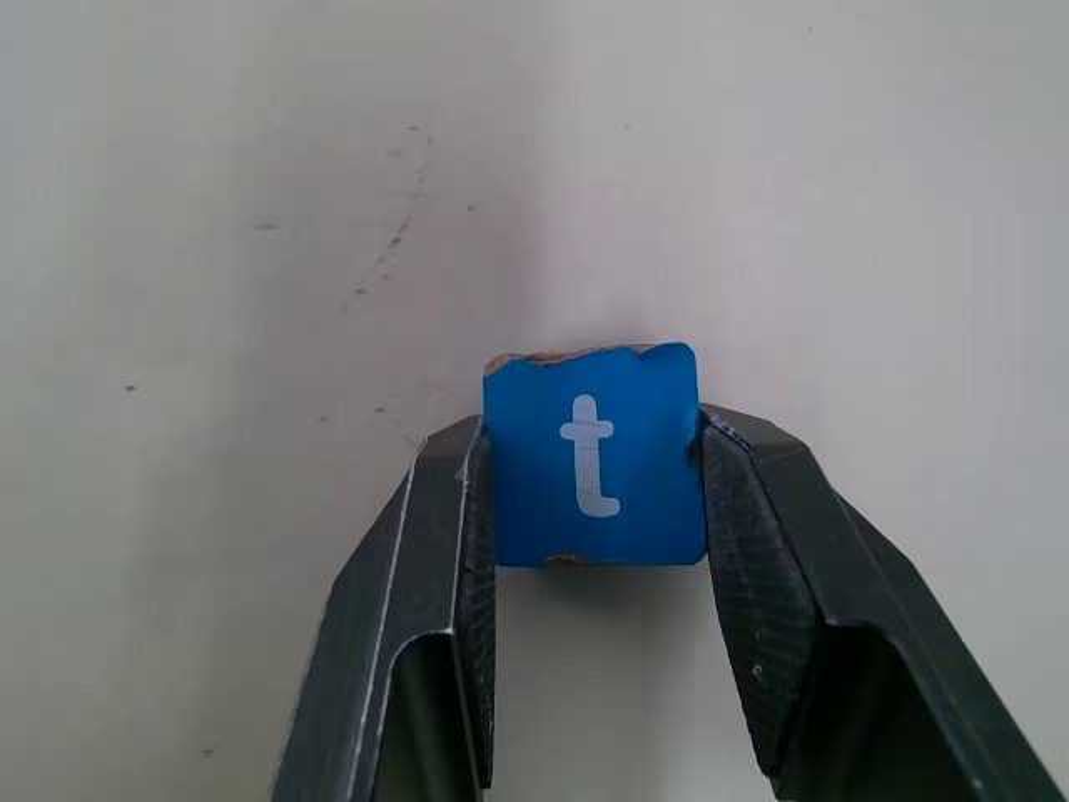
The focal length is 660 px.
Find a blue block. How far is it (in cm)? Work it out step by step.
Pixel: (592, 430)
Edge pixels: (589, 353), (599, 561)
Span in the image = √((599 − 589)² + (561 − 353)²) = 208 px
Real span ≈ 3.0 cm
Depth = focal length × real span / span in the image = 660 × 3.0 / 208 = 9.5 cm
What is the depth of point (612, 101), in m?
0.12
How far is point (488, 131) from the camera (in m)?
0.12
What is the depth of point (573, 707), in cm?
9.5
